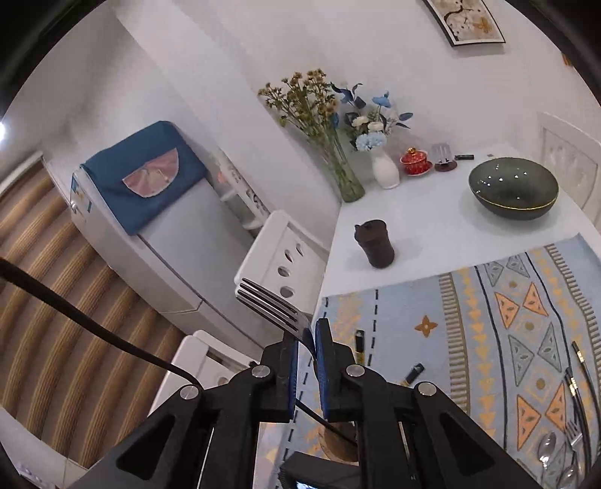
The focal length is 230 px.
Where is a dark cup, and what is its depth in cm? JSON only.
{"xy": [376, 245], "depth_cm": 47.9}
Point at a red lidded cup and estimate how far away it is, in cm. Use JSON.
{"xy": [413, 160], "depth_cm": 67.4}
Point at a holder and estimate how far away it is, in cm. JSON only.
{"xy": [338, 448], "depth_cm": 19.4}
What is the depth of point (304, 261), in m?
0.725
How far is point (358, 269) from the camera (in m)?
0.566
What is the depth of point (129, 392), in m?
0.915
